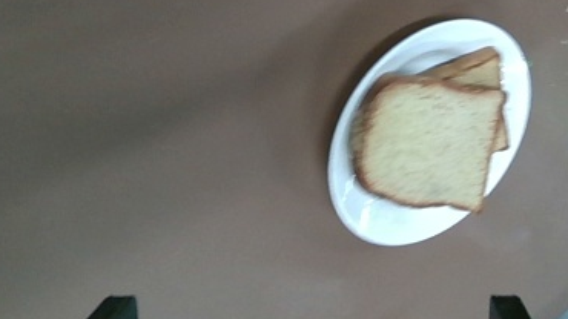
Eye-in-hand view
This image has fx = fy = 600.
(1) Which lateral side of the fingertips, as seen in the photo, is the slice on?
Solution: right
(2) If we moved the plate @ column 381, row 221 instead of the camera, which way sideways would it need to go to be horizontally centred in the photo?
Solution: left
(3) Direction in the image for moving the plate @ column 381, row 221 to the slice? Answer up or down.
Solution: up
